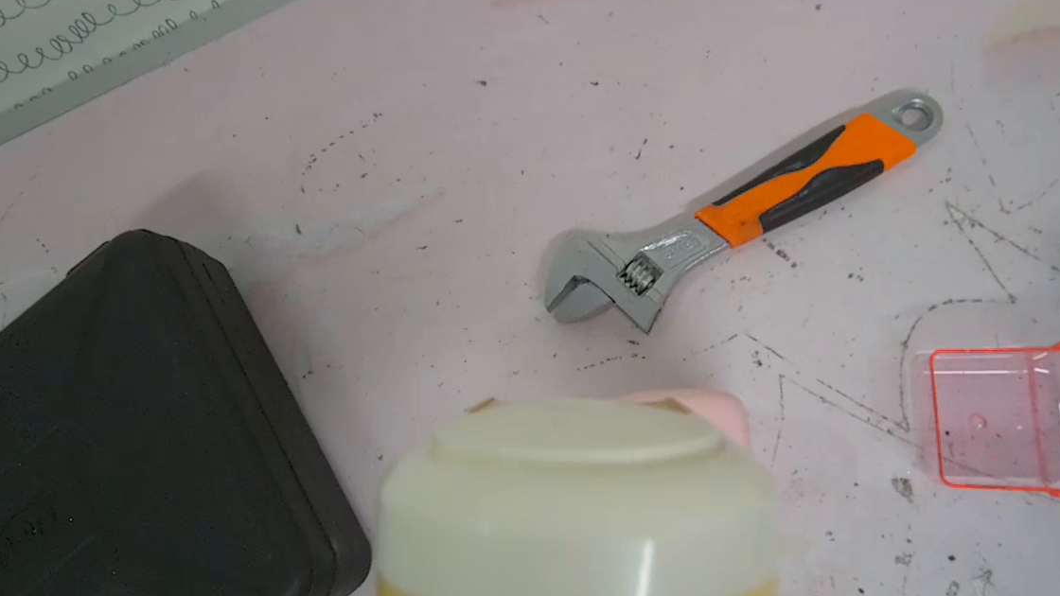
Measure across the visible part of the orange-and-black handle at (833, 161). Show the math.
Actual size ≈ 12.0 cm
Edges: (713, 230), (934, 104)
Size in pixels = √((934 − 713)² + (230 − 104)²) = 254 px
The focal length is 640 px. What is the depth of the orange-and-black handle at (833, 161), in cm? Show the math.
Depth = focal length × actual size / size in pixels = 640 × 12.0 / 254 = 30.2 cm
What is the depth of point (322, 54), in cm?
37.9
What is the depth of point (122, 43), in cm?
42.2
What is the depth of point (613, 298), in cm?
30.0
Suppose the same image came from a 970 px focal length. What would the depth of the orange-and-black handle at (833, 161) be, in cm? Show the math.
Depth = focal length × actual size / size in pixels = 970 × 12.0 / 254 = 45.8 cm
